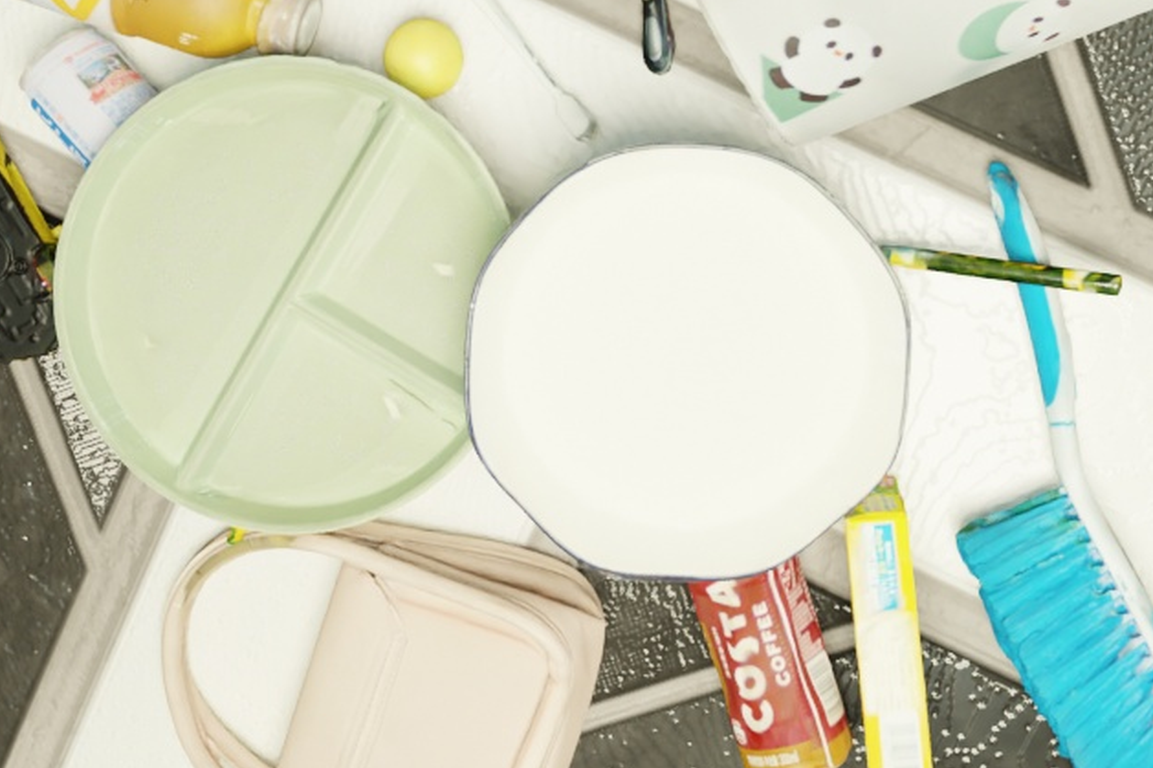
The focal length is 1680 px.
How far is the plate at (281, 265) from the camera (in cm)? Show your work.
Opposite edges: (281, 57), (281, 532)
Physical size: about 23.0 cm
Apparent size = 532 - 57 = 475 px
Distance = focal length * physical size / apparent size = 1680 * 23.0 / 475 = 81.3 cm
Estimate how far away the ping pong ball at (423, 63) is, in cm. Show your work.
Opposite edges: (423, 15), (423, 99)
Physical size: about 4.2 cm
Apparent size = 99 - 15 = 84 px
Distance = focal length * physical size / apparent size = 1680 * 4.2 / 84 = 84.0 cm
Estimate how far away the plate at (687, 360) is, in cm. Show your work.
Opposite edges: (467, 360), (910, 360)
Physical size: about 20.4 cm
Apparent size = 910 - 467 = 443 px
Distance = focal length * physical size / apparent size = 1680 * 20.4 / 443 = 77.4 cm
